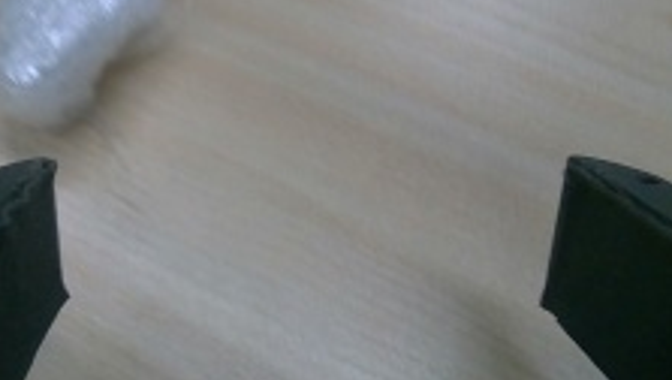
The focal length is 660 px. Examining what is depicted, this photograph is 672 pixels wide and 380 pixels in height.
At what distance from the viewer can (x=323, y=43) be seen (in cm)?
15.5

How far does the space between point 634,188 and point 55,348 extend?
0.095 meters

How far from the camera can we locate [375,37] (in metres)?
0.158

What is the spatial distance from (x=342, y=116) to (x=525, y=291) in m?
0.051

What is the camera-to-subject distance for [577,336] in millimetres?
94

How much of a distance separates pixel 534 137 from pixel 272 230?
61mm

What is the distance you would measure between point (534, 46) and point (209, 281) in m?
0.095

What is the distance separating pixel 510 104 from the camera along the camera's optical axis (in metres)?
0.152

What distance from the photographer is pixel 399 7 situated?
0.535ft

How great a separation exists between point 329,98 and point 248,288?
0.158 ft

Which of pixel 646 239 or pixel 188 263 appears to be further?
pixel 188 263

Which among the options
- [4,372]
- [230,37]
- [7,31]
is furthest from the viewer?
[230,37]

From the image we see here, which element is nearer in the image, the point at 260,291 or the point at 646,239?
the point at 646,239

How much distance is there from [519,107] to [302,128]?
49 mm

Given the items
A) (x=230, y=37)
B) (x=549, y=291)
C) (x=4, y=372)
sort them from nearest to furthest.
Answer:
(x=4, y=372) → (x=549, y=291) → (x=230, y=37)

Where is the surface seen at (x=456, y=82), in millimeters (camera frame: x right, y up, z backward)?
(27, 25, -153)

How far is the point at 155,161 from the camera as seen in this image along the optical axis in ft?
0.443

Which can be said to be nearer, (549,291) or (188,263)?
(549,291)

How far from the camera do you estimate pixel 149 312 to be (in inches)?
4.71

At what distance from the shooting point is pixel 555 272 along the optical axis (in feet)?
0.316

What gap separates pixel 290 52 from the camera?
6.01 inches

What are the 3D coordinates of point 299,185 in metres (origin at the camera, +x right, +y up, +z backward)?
(-0.008, 0.001, -0.136)

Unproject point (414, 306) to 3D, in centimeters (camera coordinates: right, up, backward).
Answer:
(1.4, -2.1, -12.7)
